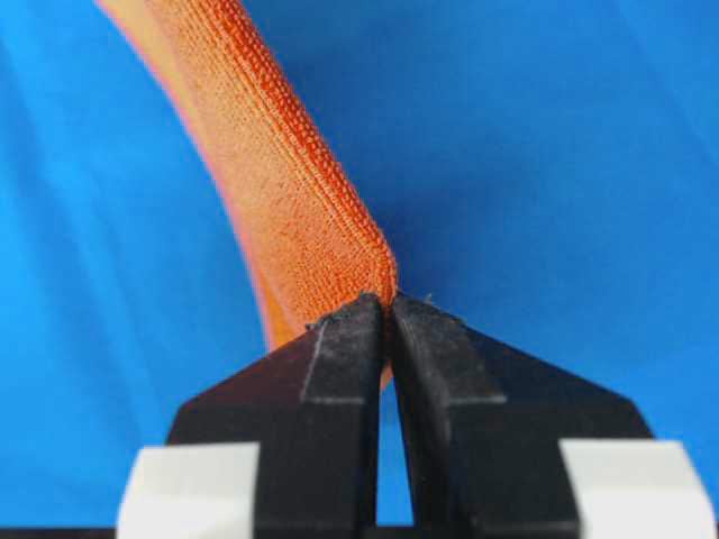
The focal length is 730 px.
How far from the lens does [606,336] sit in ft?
0.987

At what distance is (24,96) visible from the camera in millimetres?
344

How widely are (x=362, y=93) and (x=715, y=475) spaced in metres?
0.219

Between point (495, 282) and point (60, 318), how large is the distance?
0.190m

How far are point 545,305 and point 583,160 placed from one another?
0.222 ft

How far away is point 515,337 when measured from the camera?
1.001ft

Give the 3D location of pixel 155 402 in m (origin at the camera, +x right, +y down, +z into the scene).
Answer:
(-0.084, 0.051, 0.306)

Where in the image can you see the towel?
(276,186)

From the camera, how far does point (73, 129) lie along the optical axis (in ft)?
1.107

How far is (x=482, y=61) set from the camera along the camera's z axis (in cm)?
33.7

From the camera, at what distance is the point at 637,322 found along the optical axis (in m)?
0.301

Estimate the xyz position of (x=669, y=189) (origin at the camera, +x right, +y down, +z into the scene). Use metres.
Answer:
(0.135, -0.039, 0.313)

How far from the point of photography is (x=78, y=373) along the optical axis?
12.29 inches

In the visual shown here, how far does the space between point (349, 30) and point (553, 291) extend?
15.5cm

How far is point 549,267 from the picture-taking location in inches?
12.23
